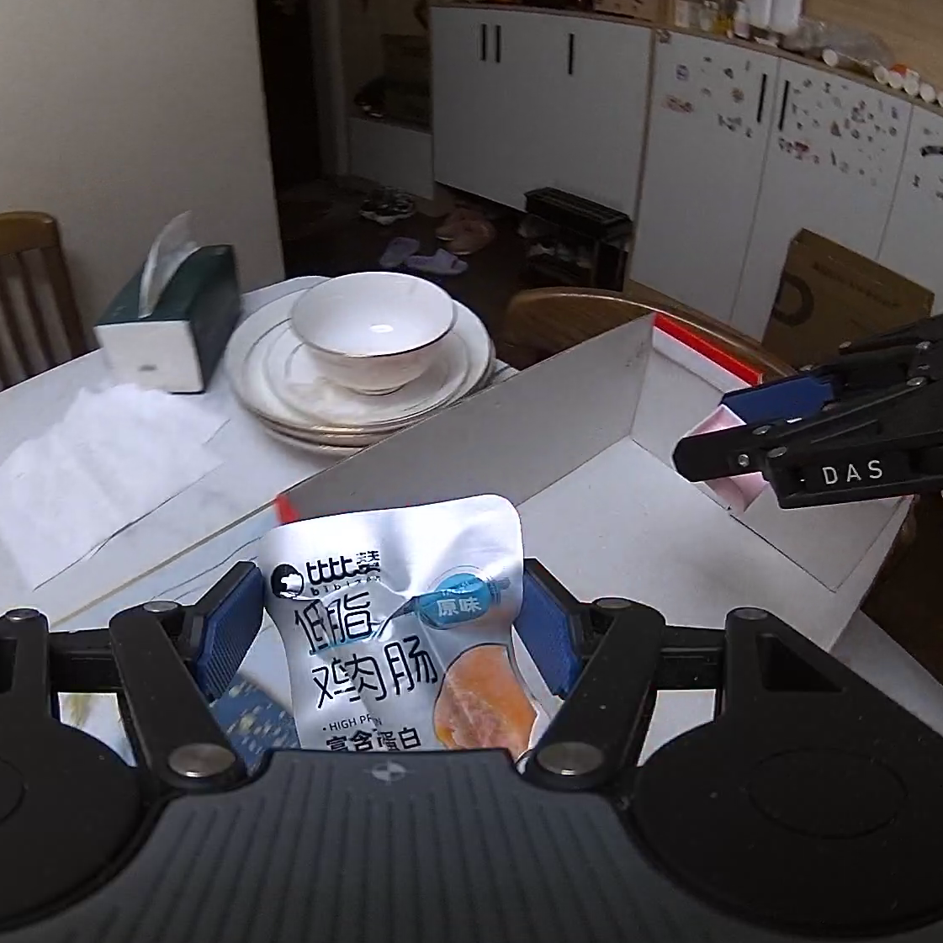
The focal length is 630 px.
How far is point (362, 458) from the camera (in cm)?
29.6
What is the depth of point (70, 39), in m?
0.871
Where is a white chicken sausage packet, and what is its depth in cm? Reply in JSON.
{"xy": [395, 608], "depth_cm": 14.0}
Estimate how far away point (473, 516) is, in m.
0.147
